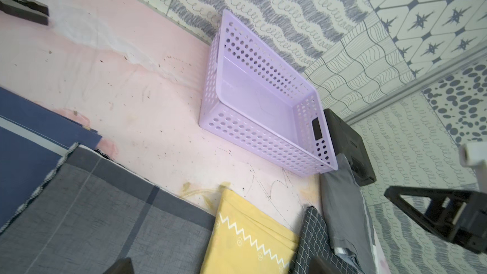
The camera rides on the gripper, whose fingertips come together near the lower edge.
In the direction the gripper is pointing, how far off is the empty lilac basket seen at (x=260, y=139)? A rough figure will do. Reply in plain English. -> It's 0.27 m.
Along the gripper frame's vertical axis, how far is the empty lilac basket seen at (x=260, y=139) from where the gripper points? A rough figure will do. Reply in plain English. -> It's 0.03 m down.
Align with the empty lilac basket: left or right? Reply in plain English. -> Right, that's it.
